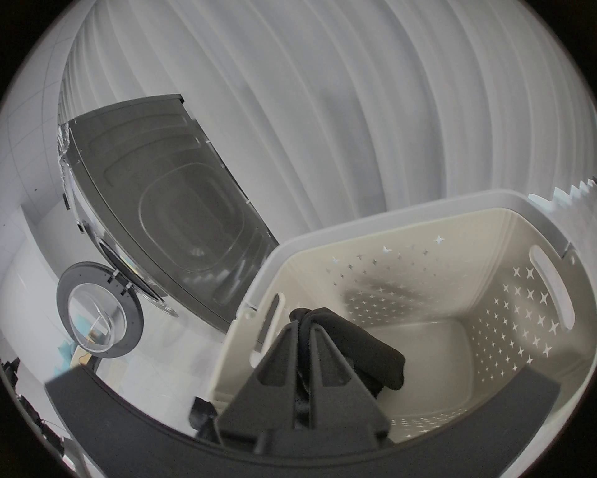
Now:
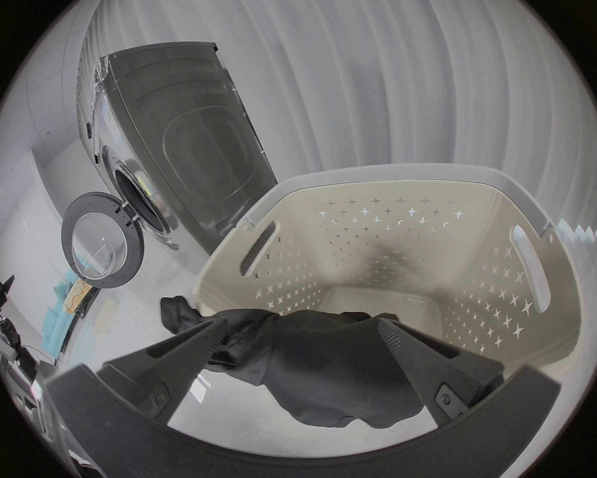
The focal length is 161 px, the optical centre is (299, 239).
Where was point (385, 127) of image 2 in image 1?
[369, 155]
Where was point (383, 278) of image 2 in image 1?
[402, 314]
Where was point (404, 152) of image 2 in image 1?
[394, 176]
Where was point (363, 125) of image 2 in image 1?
[346, 156]
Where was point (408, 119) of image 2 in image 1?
[392, 142]
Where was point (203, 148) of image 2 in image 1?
[184, 213]
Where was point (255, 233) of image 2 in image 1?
[258, 316]
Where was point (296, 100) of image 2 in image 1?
[273, 143]
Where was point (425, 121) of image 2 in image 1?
[409, 139]
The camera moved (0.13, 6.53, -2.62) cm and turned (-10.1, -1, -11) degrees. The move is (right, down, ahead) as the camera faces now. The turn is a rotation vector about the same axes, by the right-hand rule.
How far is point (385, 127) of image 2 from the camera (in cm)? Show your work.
Same point in image 1: (369, 155)
Lens distortion: too large to triangulate
Depth by eye ≈ 36.9 cm
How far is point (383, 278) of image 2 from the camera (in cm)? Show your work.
Same point in image 1: (402, 314)
Lens distortion: too large to triangulate
Depth by eye ≈ 37.9 cm
